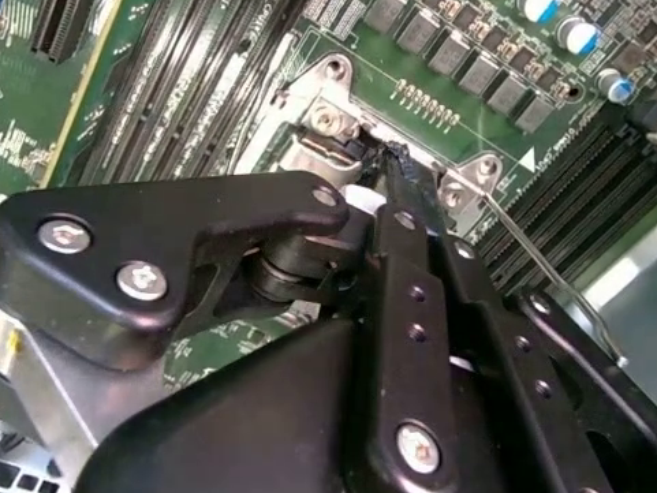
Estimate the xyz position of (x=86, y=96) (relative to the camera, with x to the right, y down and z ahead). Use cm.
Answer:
(-5.7, -3.5, 12.8)

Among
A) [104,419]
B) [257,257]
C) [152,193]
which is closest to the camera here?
[104,419]

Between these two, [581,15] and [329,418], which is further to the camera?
[581,15]

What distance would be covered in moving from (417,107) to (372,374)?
103 millimetres

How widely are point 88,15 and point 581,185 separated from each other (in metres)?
0.151

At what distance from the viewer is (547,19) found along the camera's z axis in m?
0.140

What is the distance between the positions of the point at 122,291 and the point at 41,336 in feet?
0.044

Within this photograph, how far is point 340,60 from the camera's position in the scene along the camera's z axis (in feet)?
0.486

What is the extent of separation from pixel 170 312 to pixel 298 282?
0.146ft

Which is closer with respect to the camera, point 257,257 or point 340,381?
point 340,381

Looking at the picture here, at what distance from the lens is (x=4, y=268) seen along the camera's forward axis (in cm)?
7.1

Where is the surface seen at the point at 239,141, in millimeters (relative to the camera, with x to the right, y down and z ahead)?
(-27, -32, 163)

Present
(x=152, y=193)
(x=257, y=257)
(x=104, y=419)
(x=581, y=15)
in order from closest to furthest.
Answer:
(x=104, y=419), (x=152, y=193), (x=257, y=257), (x=581, y=15)

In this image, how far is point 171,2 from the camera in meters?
0.140

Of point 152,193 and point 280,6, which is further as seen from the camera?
point 280,6

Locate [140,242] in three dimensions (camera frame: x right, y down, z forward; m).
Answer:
(-0.027, -0.001, 0.080)

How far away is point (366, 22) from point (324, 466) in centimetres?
11.1

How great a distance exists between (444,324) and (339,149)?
80 mm

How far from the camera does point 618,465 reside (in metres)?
0.098

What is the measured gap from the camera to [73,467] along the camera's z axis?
0.233 ft

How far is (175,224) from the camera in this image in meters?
0.087

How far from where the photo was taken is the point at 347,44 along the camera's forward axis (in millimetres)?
147

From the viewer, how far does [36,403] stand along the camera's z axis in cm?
7.5
